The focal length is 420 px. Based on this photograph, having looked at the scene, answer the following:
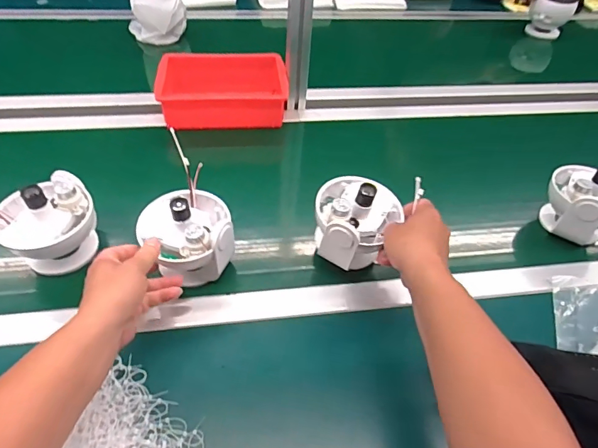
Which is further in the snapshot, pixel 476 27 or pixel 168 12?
pixel 476 27

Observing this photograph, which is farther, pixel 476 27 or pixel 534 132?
pixel 476 27

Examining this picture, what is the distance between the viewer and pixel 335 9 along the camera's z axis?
4.082ft

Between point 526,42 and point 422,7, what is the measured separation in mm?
341

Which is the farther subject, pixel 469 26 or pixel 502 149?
pixel 469 26

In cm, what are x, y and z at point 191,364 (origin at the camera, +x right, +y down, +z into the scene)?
(-12.6, 16.6, 49.7)

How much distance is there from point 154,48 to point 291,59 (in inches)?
17.66

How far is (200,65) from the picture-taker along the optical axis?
2.798ft

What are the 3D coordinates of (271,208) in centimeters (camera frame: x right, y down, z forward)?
(-6.3, -3.7, 97.8)

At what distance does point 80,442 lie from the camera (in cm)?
40.2

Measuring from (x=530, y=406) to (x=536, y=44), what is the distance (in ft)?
3.876

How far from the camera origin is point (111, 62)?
1222 millimetres

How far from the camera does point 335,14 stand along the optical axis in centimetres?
125.5

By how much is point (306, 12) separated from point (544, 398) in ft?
2.187

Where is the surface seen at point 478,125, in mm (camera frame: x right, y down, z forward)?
(400, -221, 943)

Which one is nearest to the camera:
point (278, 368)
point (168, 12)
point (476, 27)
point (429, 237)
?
point (429, 237)

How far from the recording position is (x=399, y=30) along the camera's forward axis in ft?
4.938

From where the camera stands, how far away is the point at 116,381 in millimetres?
466

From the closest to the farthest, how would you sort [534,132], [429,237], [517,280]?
[429,237], [517,280], [534,132]

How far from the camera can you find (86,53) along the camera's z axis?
1.203m

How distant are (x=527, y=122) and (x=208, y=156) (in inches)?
25.93

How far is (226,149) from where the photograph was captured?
2.854ft

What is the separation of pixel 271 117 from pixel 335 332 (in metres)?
0.440
